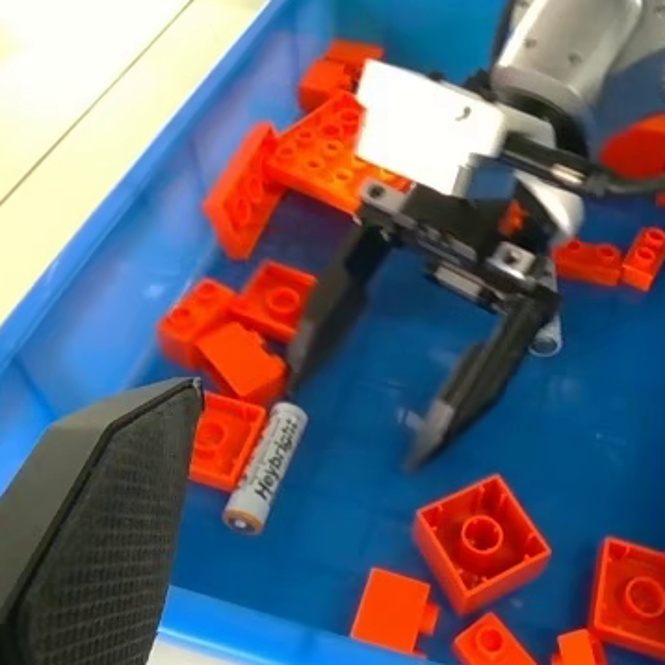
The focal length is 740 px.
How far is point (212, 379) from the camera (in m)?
0.267
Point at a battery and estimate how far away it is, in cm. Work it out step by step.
Location: (246, 513)
Edge pixels: (238, 529), (296, 407)
Size in the image = √((296 − 238)² + (529 − 407)²) = 135 px
Real size ≈ 4.4 cm
Distance from the camera = focal length × real size / size in the image = 740 × 4.4 / 135 = 24.1 cm
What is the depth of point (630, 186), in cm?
21.6
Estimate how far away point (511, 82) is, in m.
0.245
